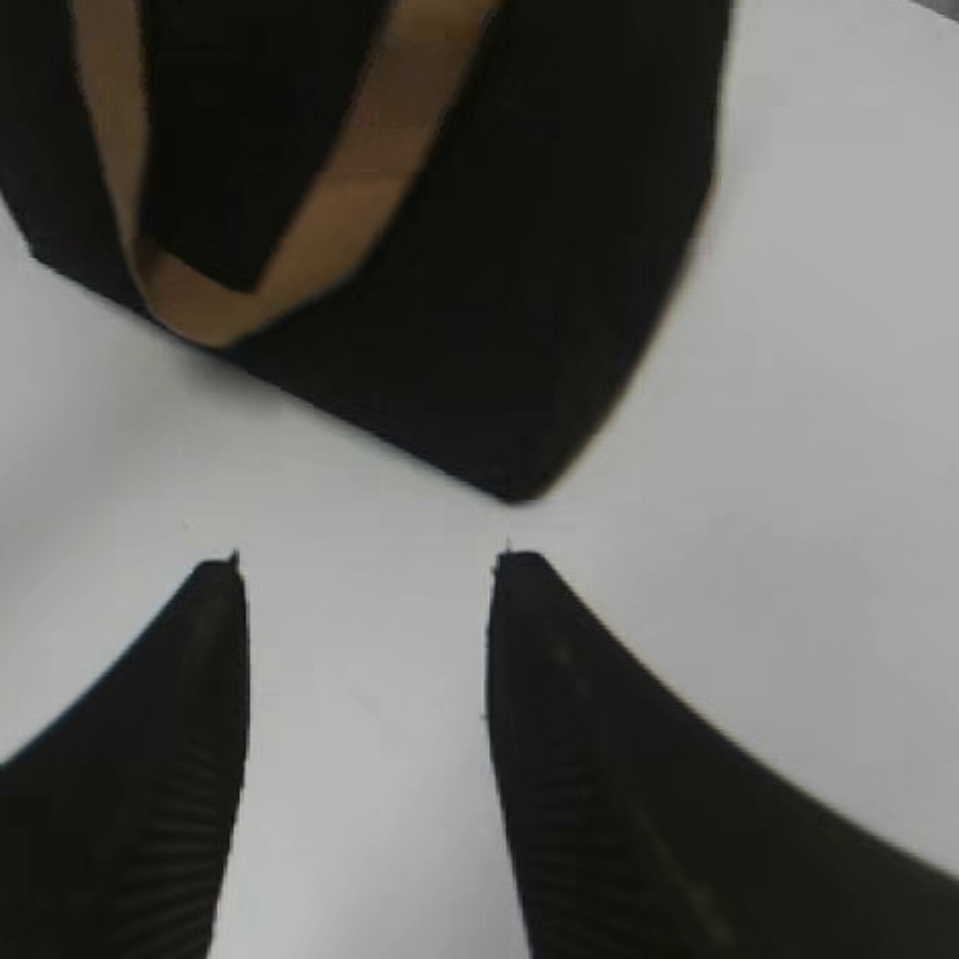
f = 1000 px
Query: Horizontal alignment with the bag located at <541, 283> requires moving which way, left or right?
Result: Right!
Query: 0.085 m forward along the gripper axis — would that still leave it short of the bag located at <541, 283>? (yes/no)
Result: Yes.
